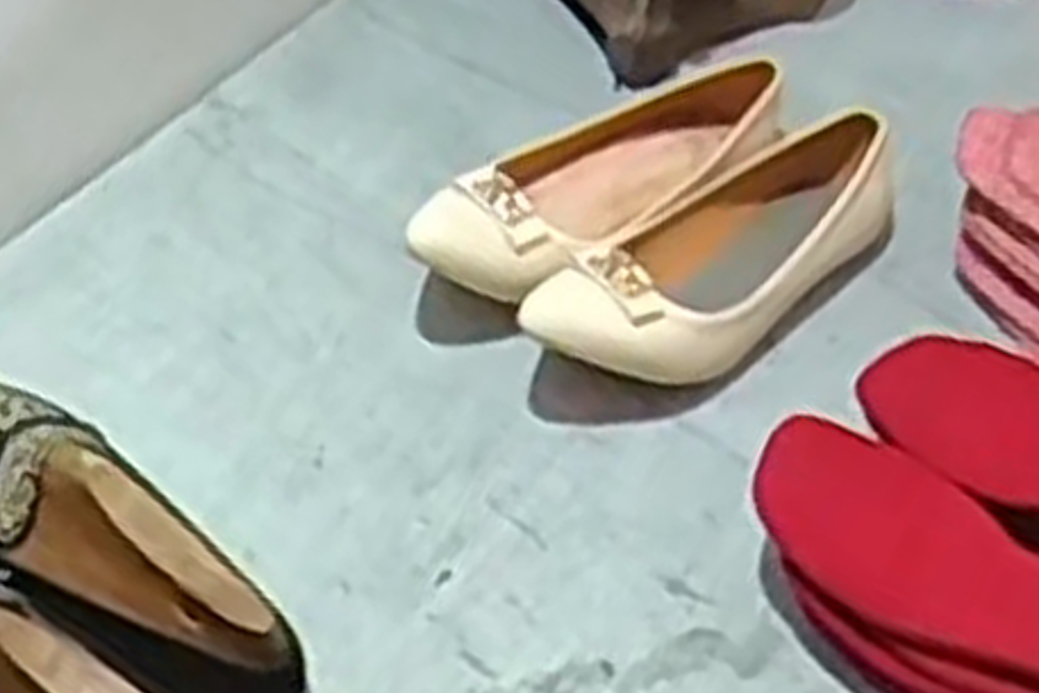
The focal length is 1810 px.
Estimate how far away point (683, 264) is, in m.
0.890
